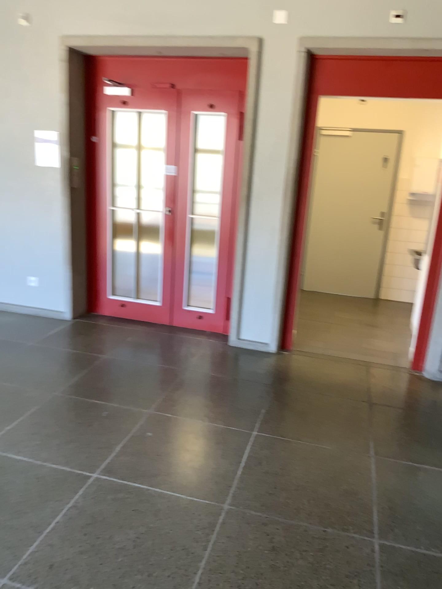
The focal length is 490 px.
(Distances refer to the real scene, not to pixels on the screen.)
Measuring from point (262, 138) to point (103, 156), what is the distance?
155cm

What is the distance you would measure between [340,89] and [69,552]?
11.3 feet

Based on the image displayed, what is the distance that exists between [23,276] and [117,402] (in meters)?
2.19

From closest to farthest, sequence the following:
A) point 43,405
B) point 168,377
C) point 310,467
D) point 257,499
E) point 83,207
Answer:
point 257,499
point 310,467
point 43,405
point 168,377
point 83,207

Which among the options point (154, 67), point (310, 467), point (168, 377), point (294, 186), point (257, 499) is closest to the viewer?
point (257, 499)

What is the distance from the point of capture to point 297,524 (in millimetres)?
2191

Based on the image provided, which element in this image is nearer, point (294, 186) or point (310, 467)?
point (310, 467)

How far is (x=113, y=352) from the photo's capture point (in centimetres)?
399

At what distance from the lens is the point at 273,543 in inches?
82.0

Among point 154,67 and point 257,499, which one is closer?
point 257,499

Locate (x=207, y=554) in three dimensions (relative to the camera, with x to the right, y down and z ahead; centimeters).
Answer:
(-5, 108, 200)

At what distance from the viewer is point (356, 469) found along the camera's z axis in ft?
8.61

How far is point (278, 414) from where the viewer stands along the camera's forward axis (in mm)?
3172

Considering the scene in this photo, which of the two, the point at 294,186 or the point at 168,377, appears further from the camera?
the point at 294,186

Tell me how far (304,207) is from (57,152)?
2.24 metres

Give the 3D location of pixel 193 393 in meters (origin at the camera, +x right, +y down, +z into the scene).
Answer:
(-0.18, 0.72, 3.38)

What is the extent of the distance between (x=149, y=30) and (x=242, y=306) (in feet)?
7.75

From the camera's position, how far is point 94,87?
4.39 metres

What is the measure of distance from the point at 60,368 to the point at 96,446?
1.11 metres

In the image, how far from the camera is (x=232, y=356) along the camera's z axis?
13.3 feet

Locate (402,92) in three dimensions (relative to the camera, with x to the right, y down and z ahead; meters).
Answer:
(1.35, -1.45, 3.64)

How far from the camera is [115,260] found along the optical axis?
4.79m

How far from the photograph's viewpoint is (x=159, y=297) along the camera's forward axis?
475 centimetres
